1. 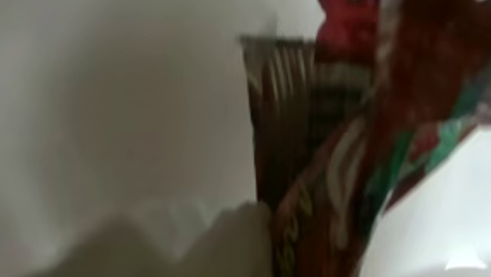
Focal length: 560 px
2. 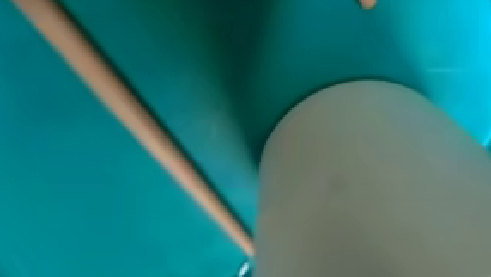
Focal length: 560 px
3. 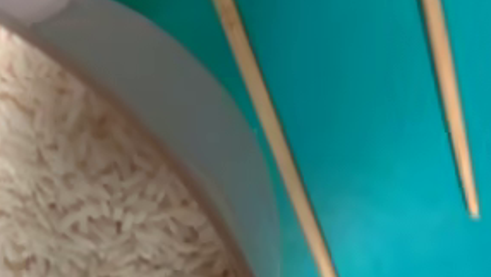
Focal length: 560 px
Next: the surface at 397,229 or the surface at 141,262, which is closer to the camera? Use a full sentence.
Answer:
Measured from the camera, the closer of the surface at 397,229 and the surface at 141,262 is the surface at 141,262.
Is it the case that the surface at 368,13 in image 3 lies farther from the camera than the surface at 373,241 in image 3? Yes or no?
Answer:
no
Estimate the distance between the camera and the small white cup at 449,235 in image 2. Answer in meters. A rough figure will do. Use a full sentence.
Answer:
Relative to the camera, the small white cup at 449,235 in image 2 sits at a depth of 0.09 m.
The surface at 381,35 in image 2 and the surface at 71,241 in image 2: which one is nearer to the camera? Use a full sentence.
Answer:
Of the surface at 71,241 in image 2 and the surface at 381,35 in image 2, the one nearer the lens is the surface at 381,35 in image 2.
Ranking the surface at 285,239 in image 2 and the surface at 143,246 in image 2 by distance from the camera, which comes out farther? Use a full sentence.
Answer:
From the camera's viewpoint, the farther of the surface at 285,239 in image 2 and the surface at 143,246 in image 2 is the surface at 143,246 in image 2.
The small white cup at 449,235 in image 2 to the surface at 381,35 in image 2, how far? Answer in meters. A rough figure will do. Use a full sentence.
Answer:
The straight-line distance between the small white cup at 449,235 in image 2 and the surface at 381,35 in image 2 is 0.07 m.
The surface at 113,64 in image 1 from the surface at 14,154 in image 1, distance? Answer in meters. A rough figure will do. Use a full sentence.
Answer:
Between the surface at 113,64 in image 1 and the surface at 14,154 in image 1, the distance is 0.04 m.
